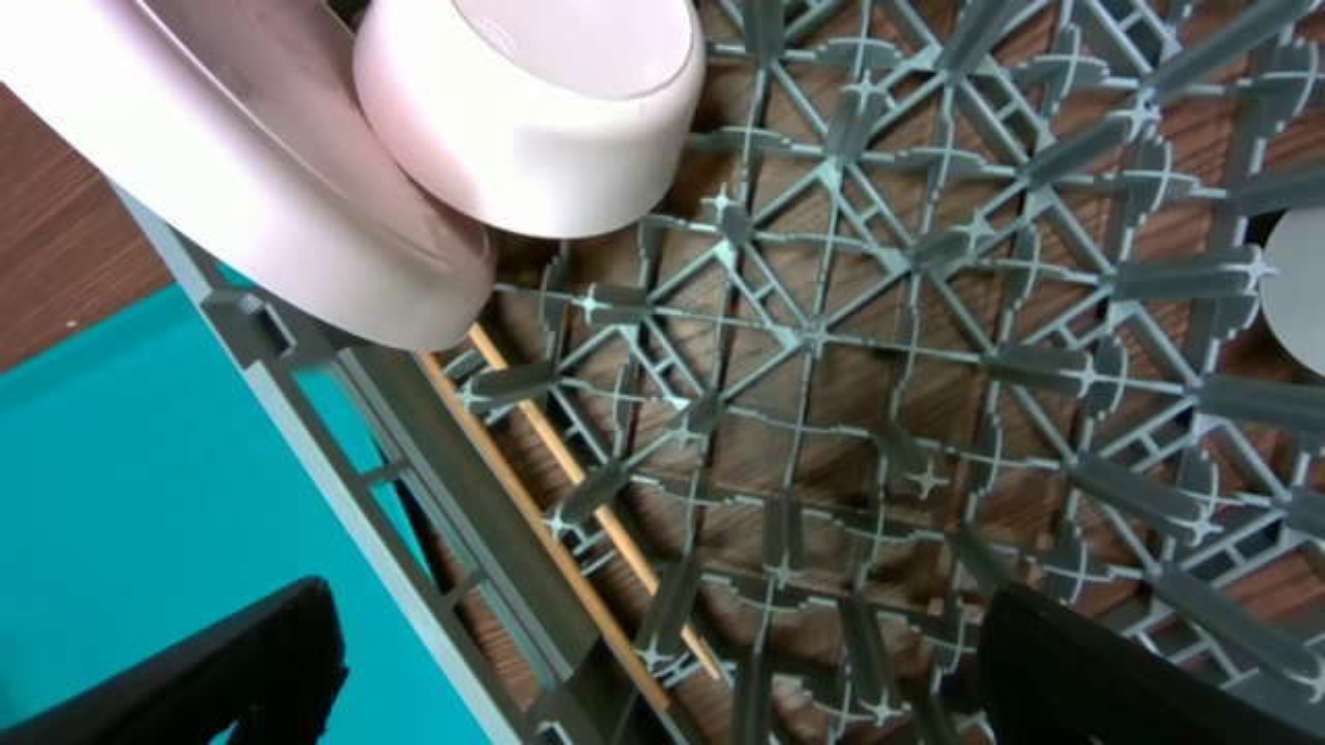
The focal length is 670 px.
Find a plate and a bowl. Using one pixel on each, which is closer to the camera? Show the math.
Plate: pixel (251, 189), depth ≈ 13.4 cm
Bowl: pixel (528, 104), depth ≈ 18.8 cm
Compare the depths: 13.4 < 18.8
Answer: plate
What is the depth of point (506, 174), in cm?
20.2
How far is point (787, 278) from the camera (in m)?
0.284
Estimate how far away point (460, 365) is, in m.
0.302
